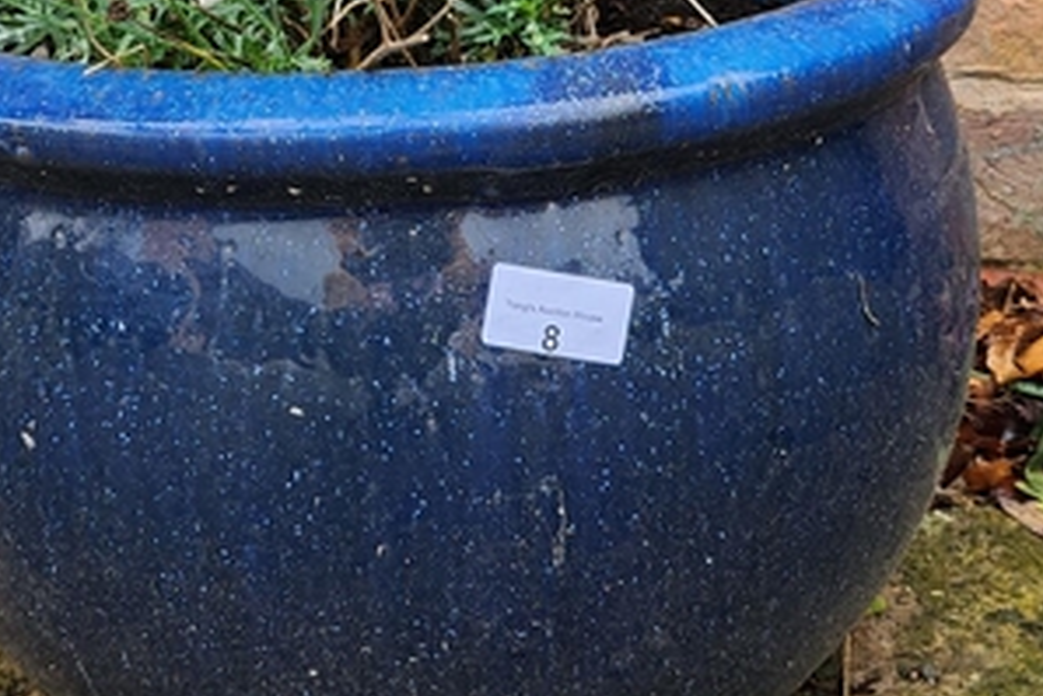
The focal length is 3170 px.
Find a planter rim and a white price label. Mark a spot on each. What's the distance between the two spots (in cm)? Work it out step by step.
Planter rim: pixel (439, 106), depth ≈ 82.8 cm
White price label: pixel (558, 313), depth ≈ 84.6 cm
Offset across the image ≈ 6.4 cm
Depth offset = 84.6 − 82.8 = 1.8 cm
Distance = √(offset across the image² + depth offset²) = √(6.4² + 1.8²) = 6.6 cm
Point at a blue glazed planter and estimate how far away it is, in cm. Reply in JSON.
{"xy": [355, 382], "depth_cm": 84.6}
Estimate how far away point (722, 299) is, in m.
0.861
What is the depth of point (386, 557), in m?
0.857
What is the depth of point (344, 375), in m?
0.846
